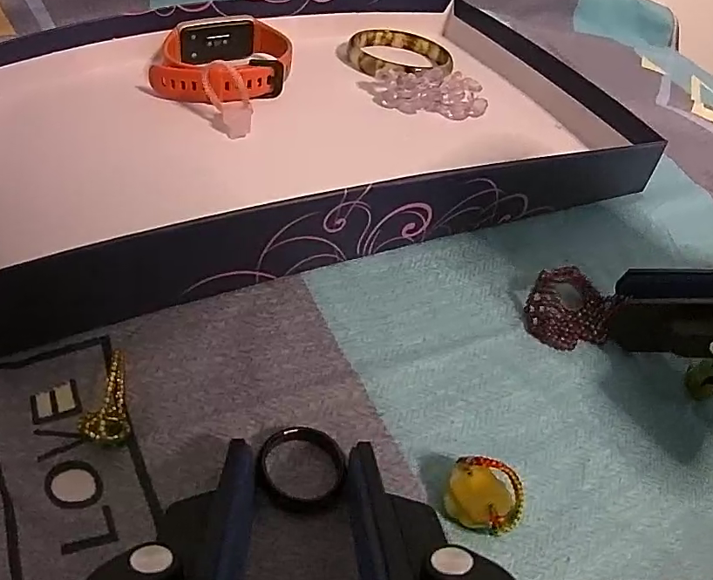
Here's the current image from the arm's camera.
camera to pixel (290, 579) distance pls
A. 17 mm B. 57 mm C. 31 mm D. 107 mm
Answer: D
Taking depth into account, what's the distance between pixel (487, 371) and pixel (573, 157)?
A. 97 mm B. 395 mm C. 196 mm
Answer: A
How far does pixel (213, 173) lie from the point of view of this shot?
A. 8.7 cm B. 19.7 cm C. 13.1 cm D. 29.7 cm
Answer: B
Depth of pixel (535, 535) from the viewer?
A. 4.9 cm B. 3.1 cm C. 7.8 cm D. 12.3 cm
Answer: D
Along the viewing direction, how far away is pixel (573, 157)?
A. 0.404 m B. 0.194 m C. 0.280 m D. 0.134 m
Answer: B
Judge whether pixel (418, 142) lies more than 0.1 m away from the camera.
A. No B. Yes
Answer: B
